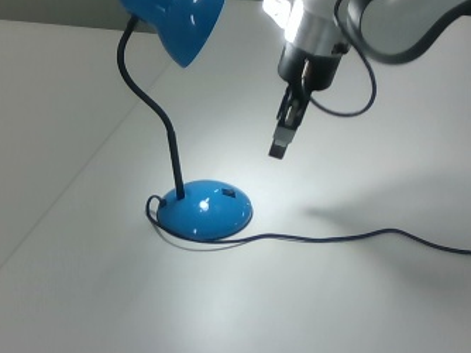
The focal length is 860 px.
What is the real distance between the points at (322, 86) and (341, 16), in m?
0.10
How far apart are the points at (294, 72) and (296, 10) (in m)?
0.08
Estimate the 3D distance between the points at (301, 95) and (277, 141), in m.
0.10
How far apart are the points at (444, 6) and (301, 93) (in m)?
0.24
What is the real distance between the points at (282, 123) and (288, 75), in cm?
6.1
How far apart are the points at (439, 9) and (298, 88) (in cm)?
23.8
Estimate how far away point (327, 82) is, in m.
1.10
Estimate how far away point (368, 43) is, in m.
0.94
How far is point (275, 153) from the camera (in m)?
1.19
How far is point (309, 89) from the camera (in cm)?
109.8
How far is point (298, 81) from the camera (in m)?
1.09
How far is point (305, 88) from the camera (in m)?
1.10
